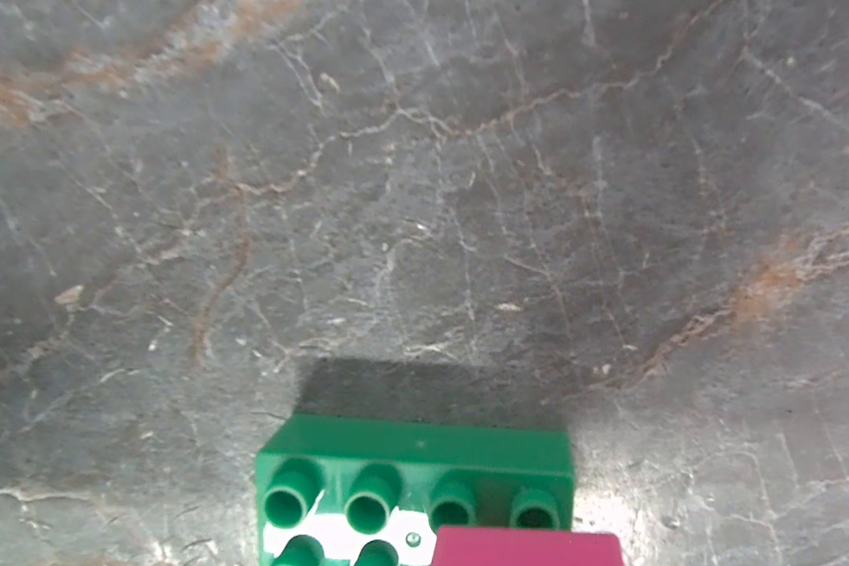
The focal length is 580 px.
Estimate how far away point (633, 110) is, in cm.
11.7
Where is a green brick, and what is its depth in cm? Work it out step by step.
Pixel: (344, 549)
Edges: (257, 506), (570, 525)
Size in pixels = sqrt((570 - 257)^2 + (525 - 506)^2) = 314 px
Actual size: about 6.1 cm
Depth = focal length * actual size / size in pixels = 580 * 6.1 / 314 = 11.3 cm
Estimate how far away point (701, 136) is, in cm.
11.7
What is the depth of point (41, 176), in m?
0.123
